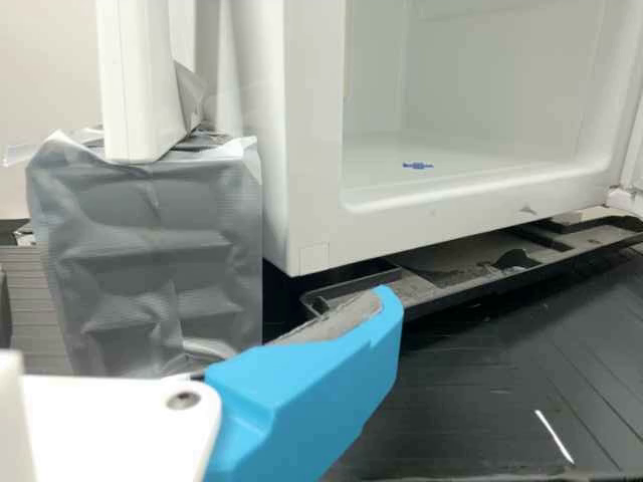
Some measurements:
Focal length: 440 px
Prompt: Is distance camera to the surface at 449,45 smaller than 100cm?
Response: Yes.

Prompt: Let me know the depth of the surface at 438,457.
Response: Roughly 18.4cm.

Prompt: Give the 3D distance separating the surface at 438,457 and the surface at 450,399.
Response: That's roughly 3.7cm.

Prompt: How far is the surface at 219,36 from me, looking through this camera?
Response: Close to 26.4cm.

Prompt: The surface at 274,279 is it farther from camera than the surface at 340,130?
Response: Yes.

